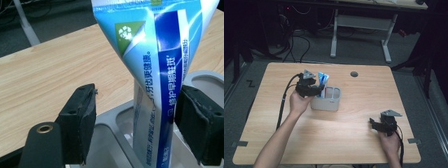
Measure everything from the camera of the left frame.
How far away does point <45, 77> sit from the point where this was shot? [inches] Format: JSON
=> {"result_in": 12.1}
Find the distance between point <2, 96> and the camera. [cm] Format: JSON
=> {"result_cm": 28.2}
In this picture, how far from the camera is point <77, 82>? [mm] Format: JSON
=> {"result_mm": 300}
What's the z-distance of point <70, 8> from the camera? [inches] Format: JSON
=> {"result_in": 68.5}
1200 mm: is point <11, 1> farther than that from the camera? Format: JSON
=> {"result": true}
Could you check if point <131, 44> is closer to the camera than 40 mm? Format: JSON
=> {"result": false}
